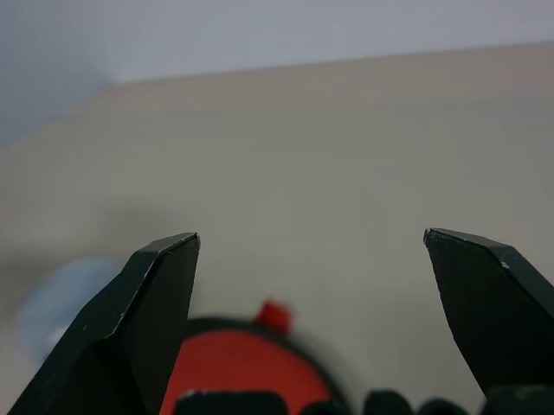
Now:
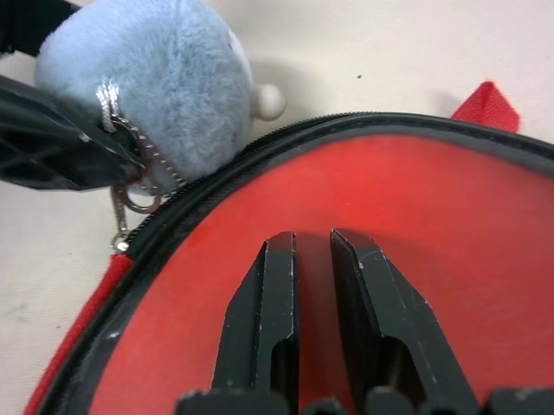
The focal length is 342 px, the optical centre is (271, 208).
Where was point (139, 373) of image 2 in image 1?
out of view
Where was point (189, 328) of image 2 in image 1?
out of view
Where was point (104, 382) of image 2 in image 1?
out of view
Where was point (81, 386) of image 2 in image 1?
out of view
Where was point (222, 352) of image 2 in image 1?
on the gripper
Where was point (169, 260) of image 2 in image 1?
out of view
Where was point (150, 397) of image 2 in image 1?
out of view
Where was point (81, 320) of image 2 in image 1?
out of view
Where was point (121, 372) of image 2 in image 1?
out of view
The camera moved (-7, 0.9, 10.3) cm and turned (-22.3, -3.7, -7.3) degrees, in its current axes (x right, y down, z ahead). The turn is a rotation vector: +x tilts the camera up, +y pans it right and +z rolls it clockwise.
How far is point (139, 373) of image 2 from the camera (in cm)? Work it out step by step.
In image 1: out of view, so can't triangulate
Estimated depth ≈ 9.6 cm
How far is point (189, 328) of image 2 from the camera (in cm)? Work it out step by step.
In image 1: out of view, so can't triangulate
Estimated depth ≈ 9.9 cm
